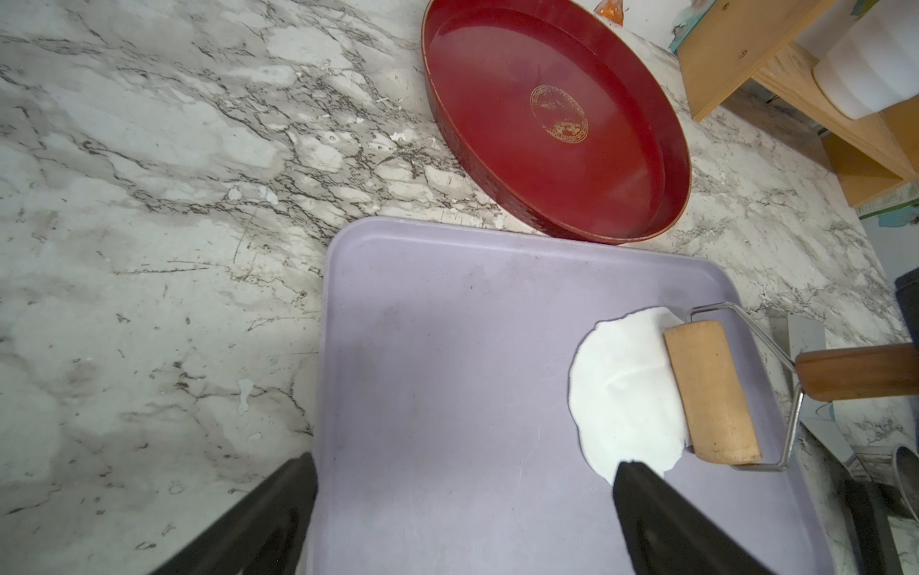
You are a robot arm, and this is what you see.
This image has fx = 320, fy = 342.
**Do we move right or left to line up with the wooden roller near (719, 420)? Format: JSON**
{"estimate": "right"}

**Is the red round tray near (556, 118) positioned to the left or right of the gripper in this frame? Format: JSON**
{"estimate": "right"}

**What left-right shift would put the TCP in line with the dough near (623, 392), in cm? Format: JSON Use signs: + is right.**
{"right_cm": 12.2}

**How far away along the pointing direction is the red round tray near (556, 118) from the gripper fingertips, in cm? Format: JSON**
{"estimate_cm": 30.8}

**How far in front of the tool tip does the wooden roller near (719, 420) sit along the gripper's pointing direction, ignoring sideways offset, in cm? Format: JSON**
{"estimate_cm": 10.9}

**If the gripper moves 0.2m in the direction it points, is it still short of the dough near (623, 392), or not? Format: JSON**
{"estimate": false}

